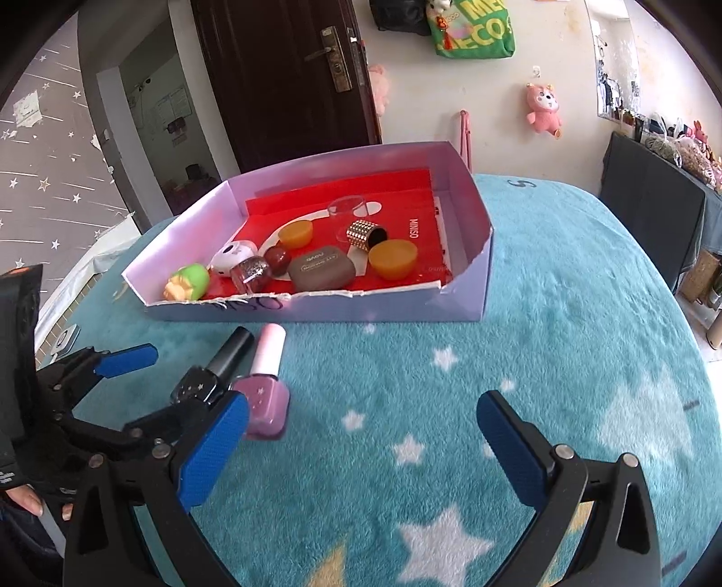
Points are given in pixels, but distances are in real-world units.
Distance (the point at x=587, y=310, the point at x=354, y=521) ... 19.8 cm
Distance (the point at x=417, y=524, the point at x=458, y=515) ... 1.9 cm
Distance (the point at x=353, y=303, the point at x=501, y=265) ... 12.7 cm
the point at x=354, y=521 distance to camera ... 10.0 cm
